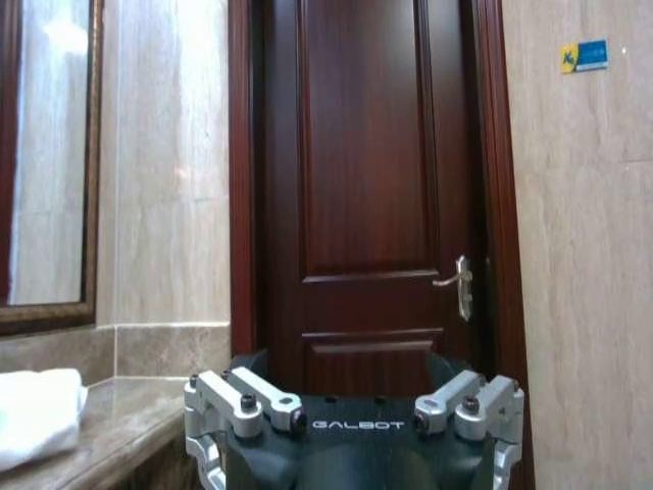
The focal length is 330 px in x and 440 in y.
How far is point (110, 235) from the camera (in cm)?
102.9
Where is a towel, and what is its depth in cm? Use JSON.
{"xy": [37, 417], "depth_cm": 52.3}
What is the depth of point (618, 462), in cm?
85.6
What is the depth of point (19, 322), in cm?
73.2
